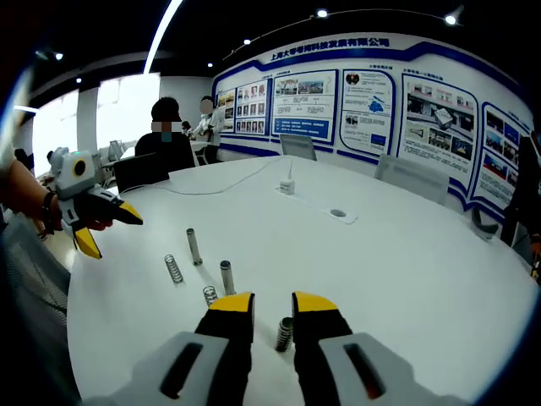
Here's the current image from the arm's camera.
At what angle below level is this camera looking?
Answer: about 24°
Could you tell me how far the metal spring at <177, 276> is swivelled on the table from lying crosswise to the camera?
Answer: about 47°
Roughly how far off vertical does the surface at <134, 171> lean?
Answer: about 9°
